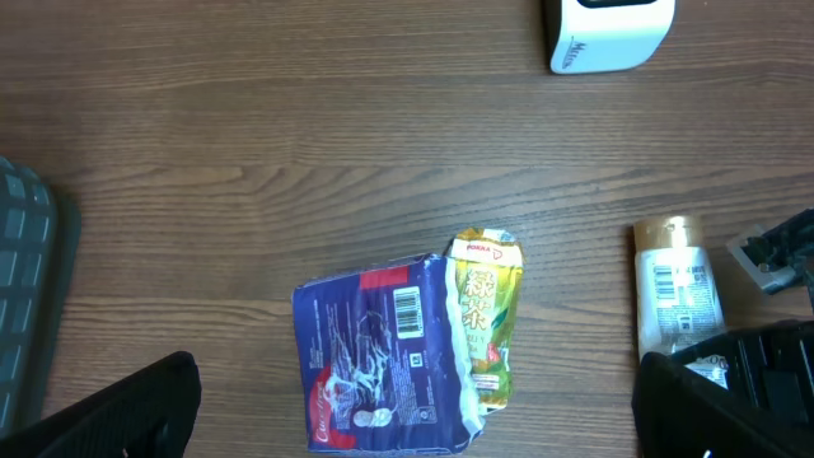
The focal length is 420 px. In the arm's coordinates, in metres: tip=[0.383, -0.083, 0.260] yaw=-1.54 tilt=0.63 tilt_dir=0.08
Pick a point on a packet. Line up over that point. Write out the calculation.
Packet: at (485, 249)
Where the gripper would land: (415, 328)
Offset right in the image ≈ 0.054 m
Offset up in the image ≈ 0.058 m
Image right, in the arm's axes = (cos(yaw), sin(yaw)) = (cos(-1.54), sin(-1.54)) = (0.031, -1.000)
Image up, in the arm's axes = (-sin(yaw), cos(yaw)) = (1.000, 0.031)
Move = offset right × image right + offset up × image up = 0.054 × (0.031, -1.000) + 0.058 × (1.000, 0.031) = (0.060, -0.052) m
Goal = tip + move = (0.383, -0.083) + (0.060, -0.052) = (0.443, -0.135) m
Length of the move = √(0.060² + (-0.052)²) = 0.079 m
Lined up already (within 0.02 m)? 0.079 ≥ 0.02, so no
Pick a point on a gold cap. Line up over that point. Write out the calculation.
Gold cap: at (668, 230)
Where the gripper would land: (415, 328)
Offset right in the image ≈ 0.201 m
Offset up in the image ≈ 0.075 m
Image right, in the arm's axes = (cos(yaw), sin(yaw)) = (cos(-1.54), sin(-1.54)) = (0.031, -1.000)
Image up, in the arm's axes = (-sin(yaw), cos(yaw)) = (1.000, 0.031)
Move = offset right × image right + offset up × image up = 0.201 × (0.031, -1.000) + 0.075 × (1.000, 0.031) = (0.081, -0.199) m
Goal = tip + move = (0.383, -0.083) + (0.081, -0.199) = (0.464, -0.282) m
Length of the move = √(0.081² + (-0.199)²) = 0.215 m
Lined up already (within 0.02 m)? 0.215 ≥ 0.02, so no
